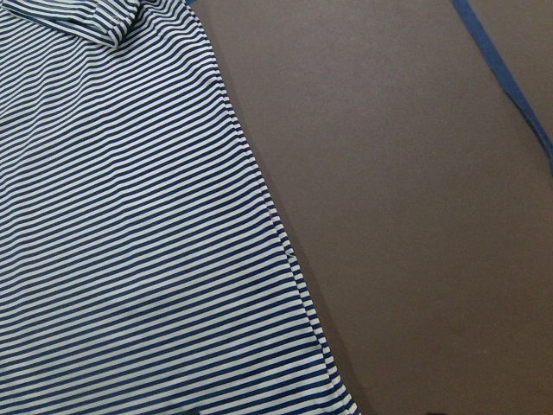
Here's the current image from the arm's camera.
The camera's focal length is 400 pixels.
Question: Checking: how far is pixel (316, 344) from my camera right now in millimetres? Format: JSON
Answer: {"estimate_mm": 262}

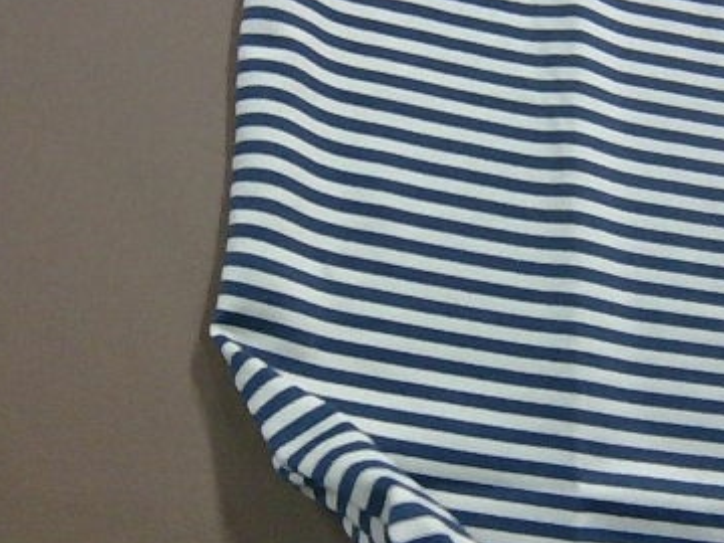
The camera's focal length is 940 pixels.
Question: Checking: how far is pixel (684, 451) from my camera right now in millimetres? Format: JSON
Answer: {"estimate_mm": 212}

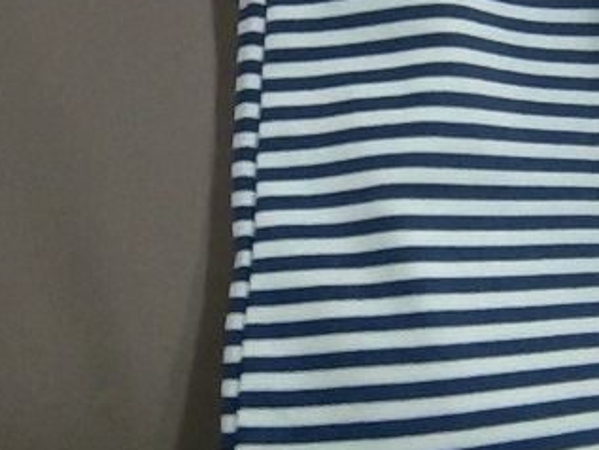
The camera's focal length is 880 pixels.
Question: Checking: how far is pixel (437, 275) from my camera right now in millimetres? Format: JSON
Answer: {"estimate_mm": 188}

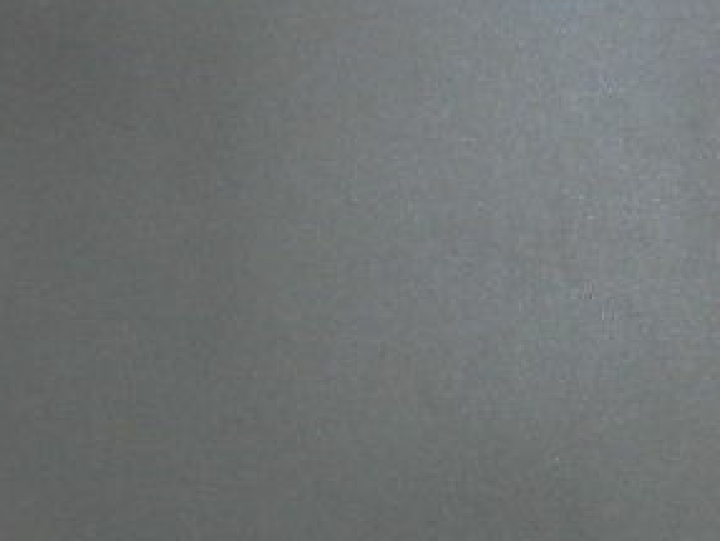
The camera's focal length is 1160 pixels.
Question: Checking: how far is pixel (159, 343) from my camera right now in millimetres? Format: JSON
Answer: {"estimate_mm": 291}

